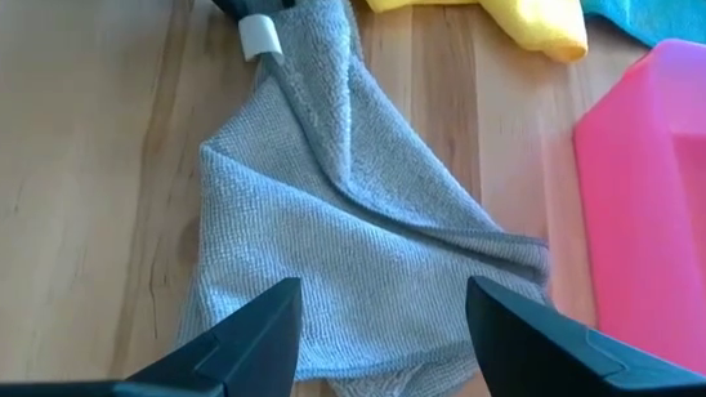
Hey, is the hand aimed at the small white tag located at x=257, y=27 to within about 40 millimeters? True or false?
false
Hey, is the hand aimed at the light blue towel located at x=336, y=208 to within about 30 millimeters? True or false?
true
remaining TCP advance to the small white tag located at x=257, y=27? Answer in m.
0.144
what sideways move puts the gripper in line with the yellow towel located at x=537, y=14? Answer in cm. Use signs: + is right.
11.2
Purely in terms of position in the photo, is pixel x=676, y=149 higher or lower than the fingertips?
higher
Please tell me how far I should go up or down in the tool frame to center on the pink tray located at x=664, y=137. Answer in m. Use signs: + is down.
-0.023
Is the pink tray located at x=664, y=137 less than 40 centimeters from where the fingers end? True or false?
true
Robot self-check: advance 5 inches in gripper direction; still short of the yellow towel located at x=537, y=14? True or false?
true
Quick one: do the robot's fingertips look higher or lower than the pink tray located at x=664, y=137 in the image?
lower
